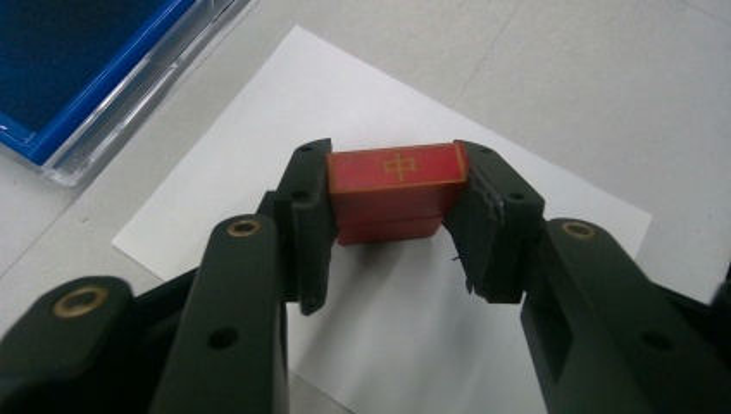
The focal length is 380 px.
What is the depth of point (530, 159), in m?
0.135
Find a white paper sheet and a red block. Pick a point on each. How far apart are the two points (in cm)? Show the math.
White paper sheet: at (407, 349), depth ≈ 11.5 cm
Red block: at (397, 185), depth ≈ 7.8 cm
Offset in the image plane ≈ 4.9 cm
Depth offset = 11.5 - 7.8 = 3.7 cm
Straight-line distance = sqrt(offset in the image plane^2 + depth offset^2) = sqrt(4.9^2 + 3.7^2) = 6.1 cm
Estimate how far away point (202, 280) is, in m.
0.062
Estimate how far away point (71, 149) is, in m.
0.120
